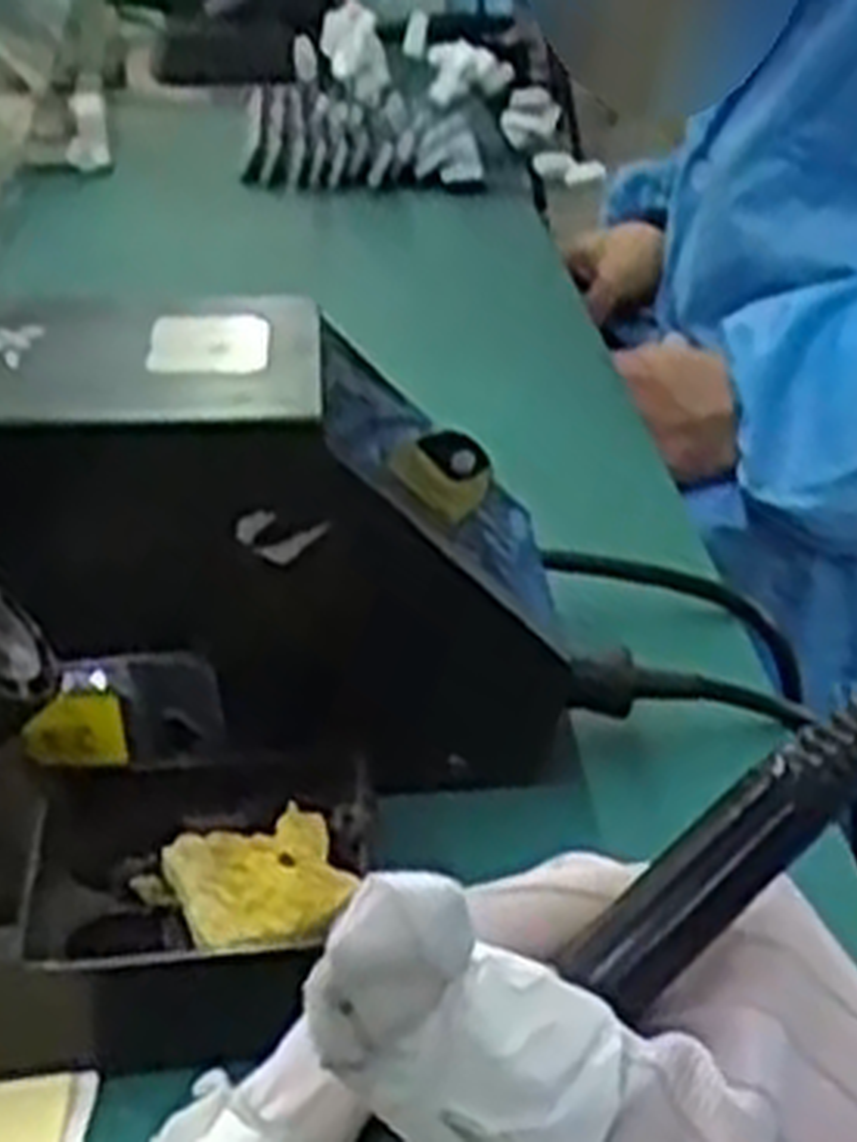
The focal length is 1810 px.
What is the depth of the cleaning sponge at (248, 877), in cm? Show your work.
Opposite edges: (186, 925), (359, 876)
Actual size: about 3.9 cm
Size in pixels = sqrt((359 - 186)^2 + (925 - 876)^2) = 180 px
Depth = focal length * actual size / size in pixels = 1810 * 3.9 / 180 = 39.2 cm
